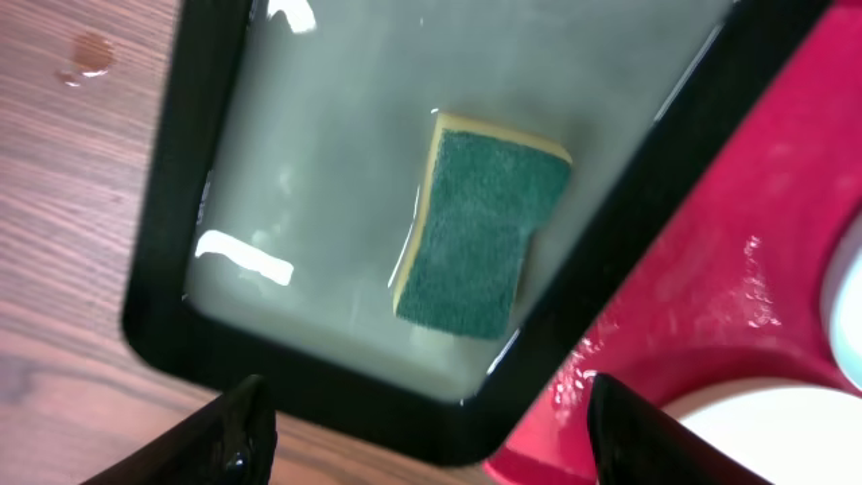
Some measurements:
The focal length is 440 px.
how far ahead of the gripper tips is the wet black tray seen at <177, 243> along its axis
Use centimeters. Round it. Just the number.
11
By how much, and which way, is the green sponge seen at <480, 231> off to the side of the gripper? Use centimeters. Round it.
right 2
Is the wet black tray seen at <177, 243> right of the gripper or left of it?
left
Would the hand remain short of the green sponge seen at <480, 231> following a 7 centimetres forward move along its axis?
yes
